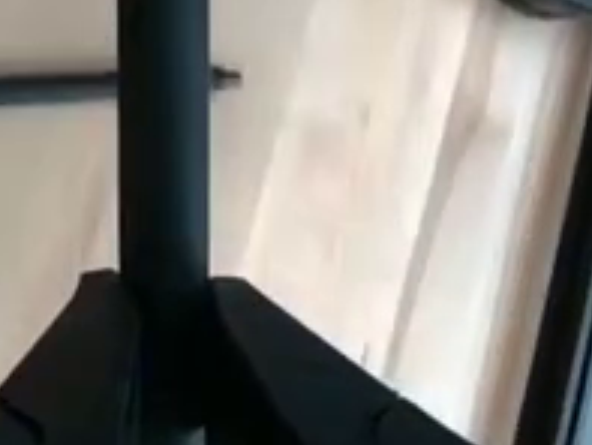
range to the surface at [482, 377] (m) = 0.470
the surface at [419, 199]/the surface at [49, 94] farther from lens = surface at [419, 199]
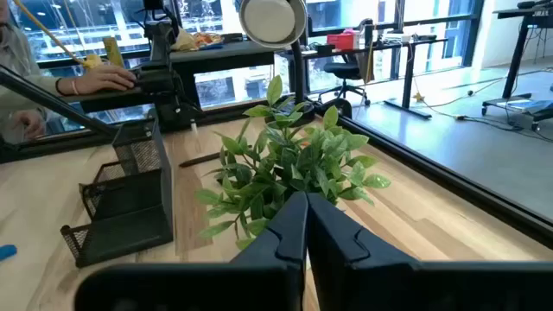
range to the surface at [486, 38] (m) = 4.205
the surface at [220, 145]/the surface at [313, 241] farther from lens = surface at [220, 145]
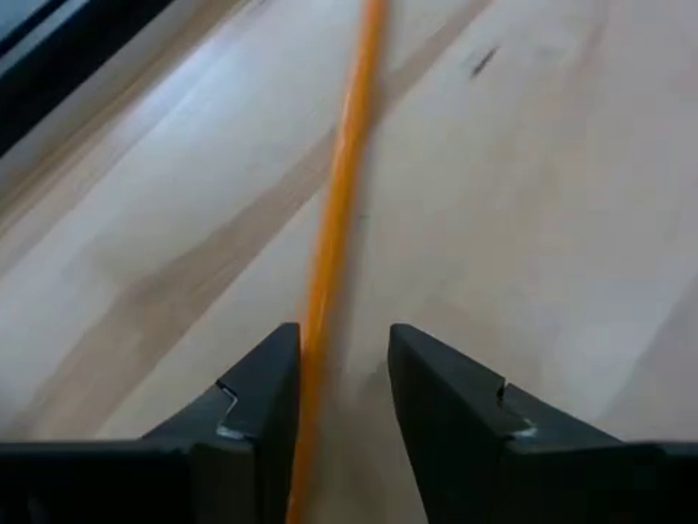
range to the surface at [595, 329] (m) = 0.111
